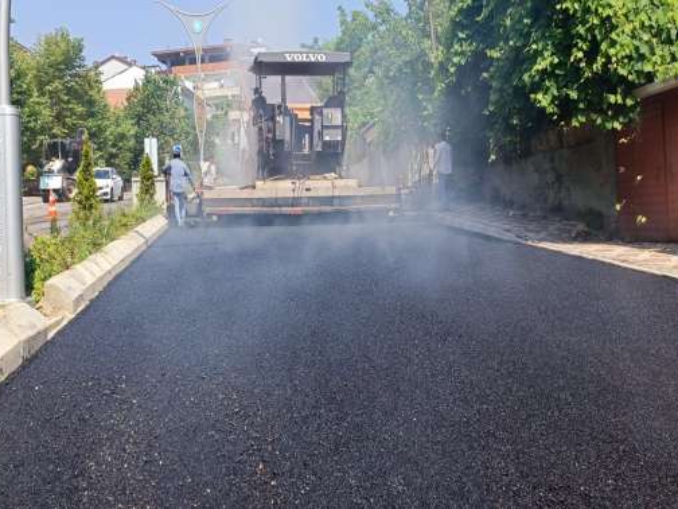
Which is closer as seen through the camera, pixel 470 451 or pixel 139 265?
pixel 470 451

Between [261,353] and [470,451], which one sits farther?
[261,353]

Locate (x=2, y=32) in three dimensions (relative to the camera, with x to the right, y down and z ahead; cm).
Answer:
(-252, -165, 590)

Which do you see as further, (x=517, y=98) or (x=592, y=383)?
(x=517, y=98)

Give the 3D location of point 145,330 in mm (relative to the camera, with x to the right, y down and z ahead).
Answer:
(-1401, 552, 5744)

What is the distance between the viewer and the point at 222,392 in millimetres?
4131

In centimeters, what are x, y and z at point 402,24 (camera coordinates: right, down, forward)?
(222, -797, 2759)

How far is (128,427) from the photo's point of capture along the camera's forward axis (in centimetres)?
362

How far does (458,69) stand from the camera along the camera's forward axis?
56.3 feet

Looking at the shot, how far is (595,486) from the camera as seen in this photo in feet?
9.55

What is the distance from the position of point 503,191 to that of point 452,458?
16.7 metres

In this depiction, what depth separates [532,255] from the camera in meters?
10.2

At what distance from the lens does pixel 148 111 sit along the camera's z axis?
177ft

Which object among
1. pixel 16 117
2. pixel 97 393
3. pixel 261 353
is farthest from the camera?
pixel 16 117

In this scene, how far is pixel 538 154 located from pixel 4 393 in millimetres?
13951

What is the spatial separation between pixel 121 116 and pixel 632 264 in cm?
4777

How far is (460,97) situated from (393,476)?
16.4 m

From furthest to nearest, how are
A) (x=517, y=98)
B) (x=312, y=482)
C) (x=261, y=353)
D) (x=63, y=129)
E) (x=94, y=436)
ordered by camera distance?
(x=63, y=129) → (x=517, y=98) → (x=261, y=353) → (x=94, y=436) → (x=312, y=482)

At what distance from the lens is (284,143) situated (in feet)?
52.5

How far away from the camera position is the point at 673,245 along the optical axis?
10.8m

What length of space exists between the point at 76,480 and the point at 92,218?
26.5 feet

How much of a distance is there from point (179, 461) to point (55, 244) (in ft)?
17.0

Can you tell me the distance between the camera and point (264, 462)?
317cm
